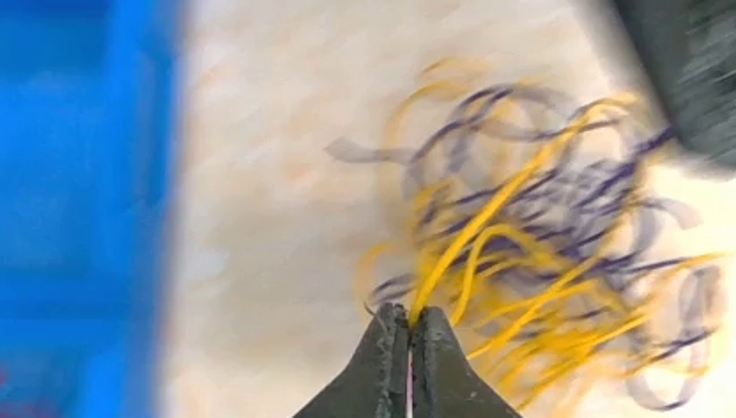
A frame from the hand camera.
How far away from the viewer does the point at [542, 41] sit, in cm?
It's about 33.8 centimeters away.
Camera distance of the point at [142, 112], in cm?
31.0 centimeters or so.
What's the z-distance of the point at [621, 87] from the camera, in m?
Roughly 0.329 meters from the viewpoint.
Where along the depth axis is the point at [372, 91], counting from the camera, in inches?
Approximately 13.7 inches.
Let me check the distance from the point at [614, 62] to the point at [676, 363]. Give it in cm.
Just about 13.2 centimeters.
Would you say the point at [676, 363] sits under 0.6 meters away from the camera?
Yes.
